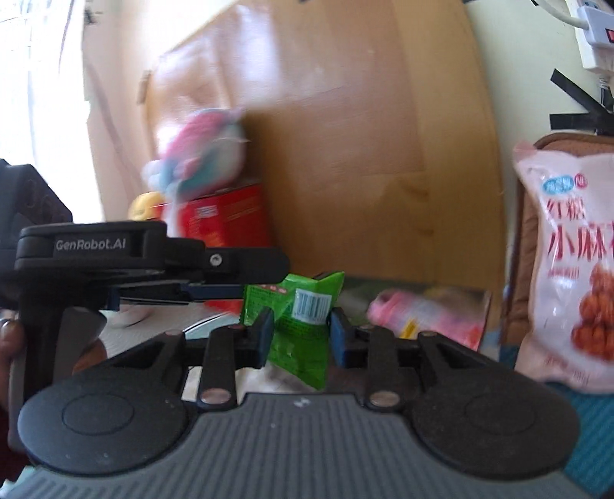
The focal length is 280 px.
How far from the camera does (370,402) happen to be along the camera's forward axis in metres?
0.055

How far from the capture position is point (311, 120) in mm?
360

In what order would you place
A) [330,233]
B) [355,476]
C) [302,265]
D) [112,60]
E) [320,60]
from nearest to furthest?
[355,476] → [320,60] → [330,233] → [302,265] → [112,60]

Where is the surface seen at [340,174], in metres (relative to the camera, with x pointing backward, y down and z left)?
(-0.365, -0.095, -0.054)

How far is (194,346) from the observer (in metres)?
0.087

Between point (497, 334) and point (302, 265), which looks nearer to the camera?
point (497, 334)

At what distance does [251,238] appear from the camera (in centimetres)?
44.5

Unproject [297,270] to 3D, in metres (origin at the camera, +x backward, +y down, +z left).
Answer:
(-0.479, 0.039, 0.003)

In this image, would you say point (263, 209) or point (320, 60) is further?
point (263, 209)

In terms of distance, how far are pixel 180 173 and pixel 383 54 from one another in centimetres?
29.9

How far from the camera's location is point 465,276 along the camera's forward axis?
0.322 m

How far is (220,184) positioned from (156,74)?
0.421 meters

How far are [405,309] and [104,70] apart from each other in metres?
0.991

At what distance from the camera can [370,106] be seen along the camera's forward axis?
30.2 cm

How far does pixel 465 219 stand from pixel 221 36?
1.609ft

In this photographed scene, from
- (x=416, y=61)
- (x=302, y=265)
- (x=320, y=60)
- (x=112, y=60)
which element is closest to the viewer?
(x=416, y=61)

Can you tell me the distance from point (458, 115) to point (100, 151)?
87.2 cm

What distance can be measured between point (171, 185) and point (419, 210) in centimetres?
33.1

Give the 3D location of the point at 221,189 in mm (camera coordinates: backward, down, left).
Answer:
(-418, -86, 117)

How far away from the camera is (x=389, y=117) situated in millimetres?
293

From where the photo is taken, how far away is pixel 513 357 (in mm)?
218

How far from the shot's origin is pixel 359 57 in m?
0.287

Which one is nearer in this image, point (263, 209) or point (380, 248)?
point (380, 248)
